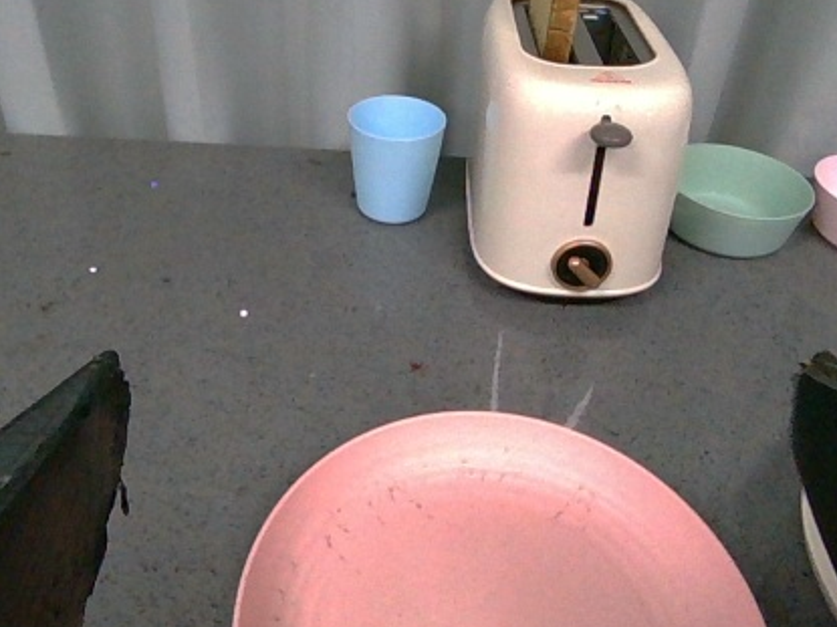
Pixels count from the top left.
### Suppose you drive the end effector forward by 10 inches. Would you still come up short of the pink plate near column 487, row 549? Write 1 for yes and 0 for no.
0

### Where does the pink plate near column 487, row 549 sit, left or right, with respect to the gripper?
Right

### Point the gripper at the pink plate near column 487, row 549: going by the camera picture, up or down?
Down

